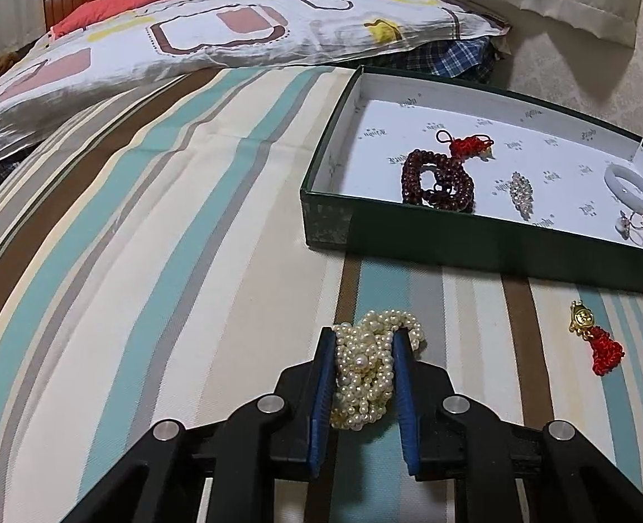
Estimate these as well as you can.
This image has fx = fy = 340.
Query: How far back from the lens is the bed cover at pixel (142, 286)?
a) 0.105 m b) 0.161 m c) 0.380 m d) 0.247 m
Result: b)
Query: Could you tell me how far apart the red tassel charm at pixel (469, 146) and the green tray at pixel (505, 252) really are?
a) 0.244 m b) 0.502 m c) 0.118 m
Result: c)
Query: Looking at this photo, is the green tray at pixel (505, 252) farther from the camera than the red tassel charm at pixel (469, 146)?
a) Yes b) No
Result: b)
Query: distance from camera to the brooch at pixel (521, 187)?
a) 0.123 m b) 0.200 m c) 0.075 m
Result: b)
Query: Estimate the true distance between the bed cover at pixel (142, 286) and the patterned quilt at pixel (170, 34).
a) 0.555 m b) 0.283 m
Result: a)
